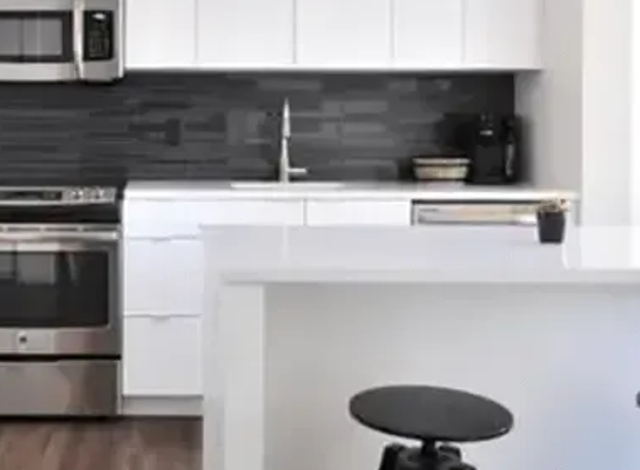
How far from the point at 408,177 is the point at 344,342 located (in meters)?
2.36

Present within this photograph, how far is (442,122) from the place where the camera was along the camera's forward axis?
4920 mm

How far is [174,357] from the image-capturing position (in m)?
4.22

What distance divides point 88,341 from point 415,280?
92.8 inches

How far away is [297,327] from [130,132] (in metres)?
2.38

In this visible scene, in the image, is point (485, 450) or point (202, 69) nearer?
point (485, 450)

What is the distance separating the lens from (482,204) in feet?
14.0

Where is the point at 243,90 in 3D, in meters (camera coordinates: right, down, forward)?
(-0.36, -0.68, 4.79)

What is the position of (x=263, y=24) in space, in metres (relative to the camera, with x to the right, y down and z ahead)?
(-0.24, -0.92, 4.40)

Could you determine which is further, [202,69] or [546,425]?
[202,69]

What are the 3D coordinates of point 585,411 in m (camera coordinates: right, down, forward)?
(0.67, 0.45, 2.77)

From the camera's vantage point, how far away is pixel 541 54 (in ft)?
14.9

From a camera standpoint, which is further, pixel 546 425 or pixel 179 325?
pixel 179 325

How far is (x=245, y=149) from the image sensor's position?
15.9 feet

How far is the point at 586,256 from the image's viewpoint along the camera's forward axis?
2344 mm

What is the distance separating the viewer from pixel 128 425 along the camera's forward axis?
4.16 m

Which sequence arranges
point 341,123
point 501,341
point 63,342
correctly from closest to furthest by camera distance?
point 501,341
point 63,342
point 341,123

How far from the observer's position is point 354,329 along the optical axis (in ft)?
8.71

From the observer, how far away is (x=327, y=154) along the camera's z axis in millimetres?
4886

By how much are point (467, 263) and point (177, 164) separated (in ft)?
9.14

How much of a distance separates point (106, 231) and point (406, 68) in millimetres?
1485

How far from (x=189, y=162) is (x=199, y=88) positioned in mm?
354

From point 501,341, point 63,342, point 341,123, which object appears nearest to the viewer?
point 501,341
